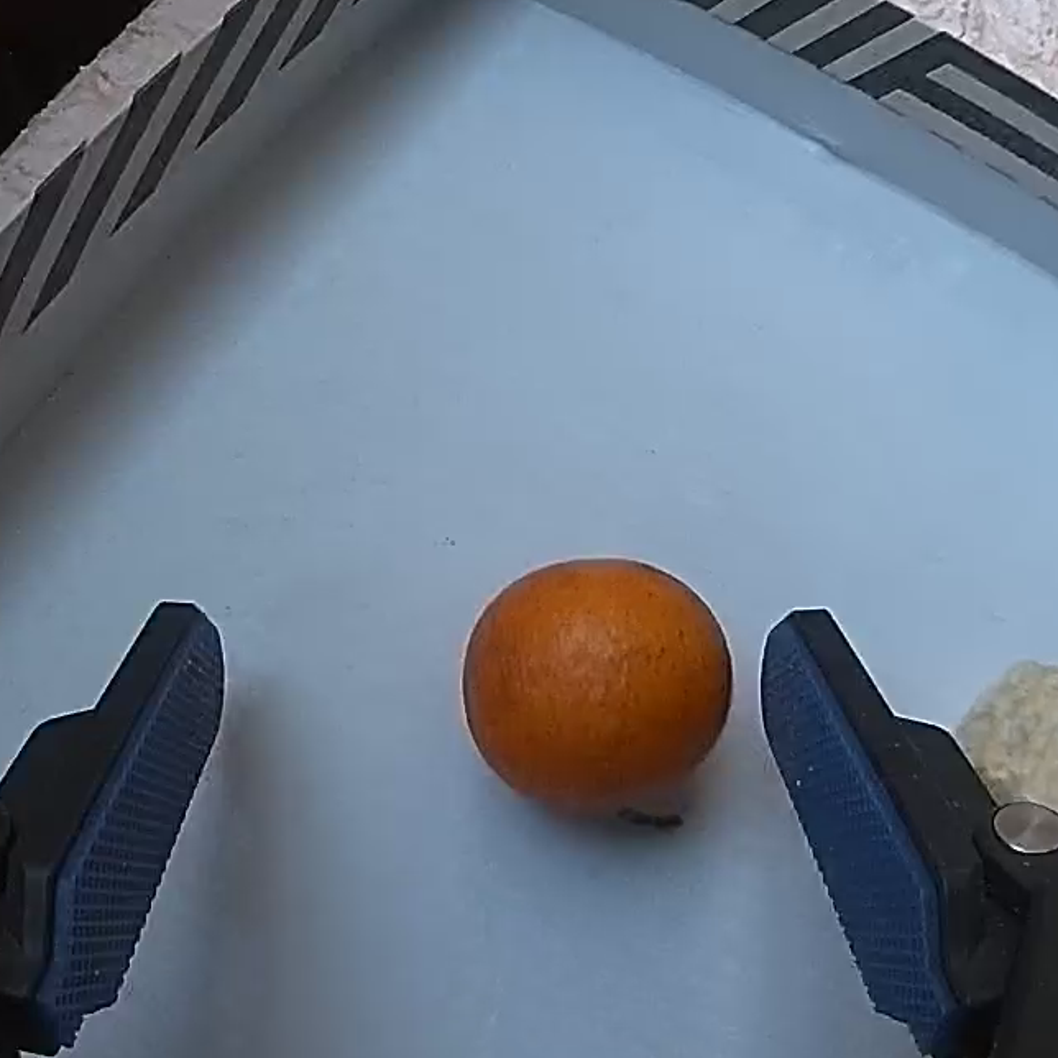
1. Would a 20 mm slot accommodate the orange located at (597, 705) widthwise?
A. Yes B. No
B. No
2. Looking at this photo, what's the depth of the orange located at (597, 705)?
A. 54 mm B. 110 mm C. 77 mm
B. 110 mm
